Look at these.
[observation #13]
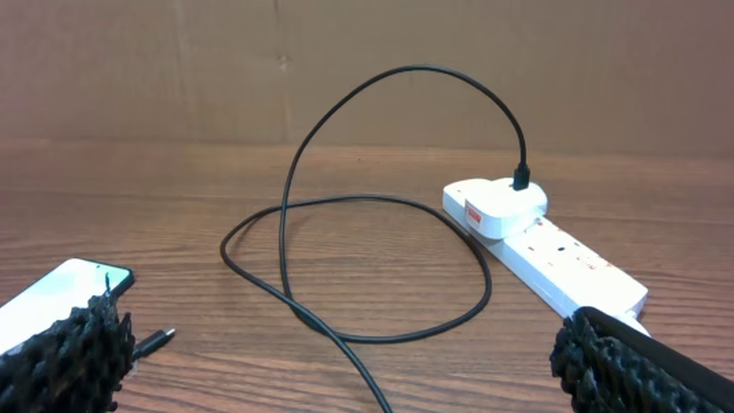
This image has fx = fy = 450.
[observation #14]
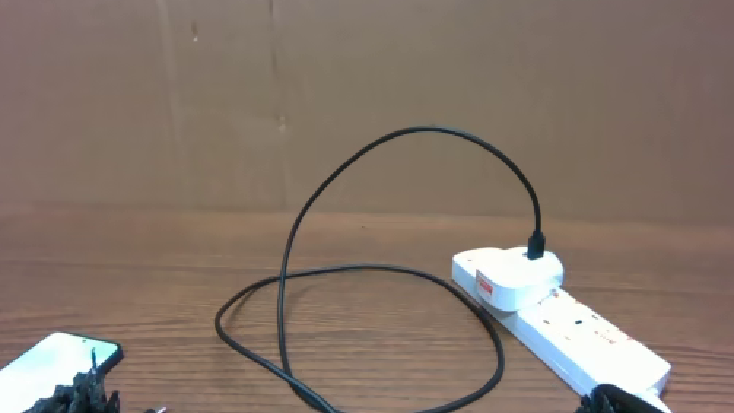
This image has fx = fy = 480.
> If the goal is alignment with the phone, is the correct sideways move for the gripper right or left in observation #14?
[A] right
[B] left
B
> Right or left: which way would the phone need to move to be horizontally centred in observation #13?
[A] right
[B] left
A
